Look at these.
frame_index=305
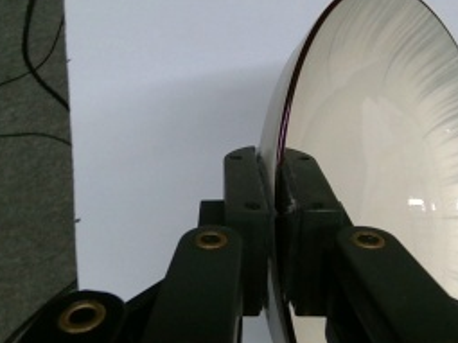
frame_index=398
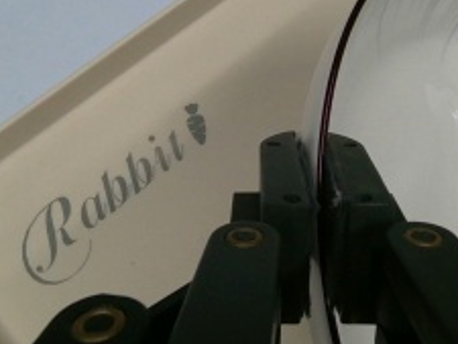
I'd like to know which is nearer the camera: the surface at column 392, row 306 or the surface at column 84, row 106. the surface at column 392, row 306
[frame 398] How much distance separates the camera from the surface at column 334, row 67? 4.0 in
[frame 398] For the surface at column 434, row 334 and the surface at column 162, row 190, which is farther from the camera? the surface at column 162, row 190
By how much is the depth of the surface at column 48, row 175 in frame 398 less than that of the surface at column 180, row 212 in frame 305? 2.2 in
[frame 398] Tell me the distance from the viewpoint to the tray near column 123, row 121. 8.2 in
